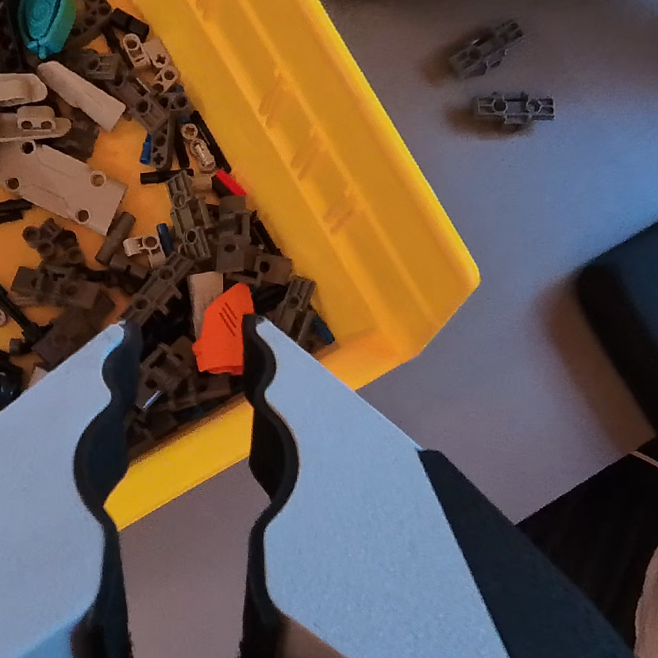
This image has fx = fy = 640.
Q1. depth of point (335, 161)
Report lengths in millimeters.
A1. Close to 219 mm.

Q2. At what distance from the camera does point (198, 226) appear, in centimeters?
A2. Roughly 26.1 cm.

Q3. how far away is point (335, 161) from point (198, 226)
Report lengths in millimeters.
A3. About 71 mm apart.

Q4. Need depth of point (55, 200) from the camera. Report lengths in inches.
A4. Roughly 10.0 in from the viewpoint.

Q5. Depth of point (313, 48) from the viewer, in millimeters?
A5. The depth is 203 mm.

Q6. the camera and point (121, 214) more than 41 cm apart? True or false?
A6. false

